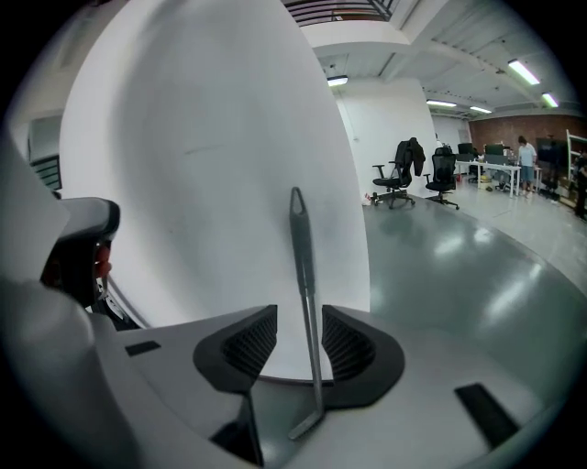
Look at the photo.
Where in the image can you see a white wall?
(203, 166)
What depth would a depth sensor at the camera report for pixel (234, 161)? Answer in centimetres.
13.5 cm
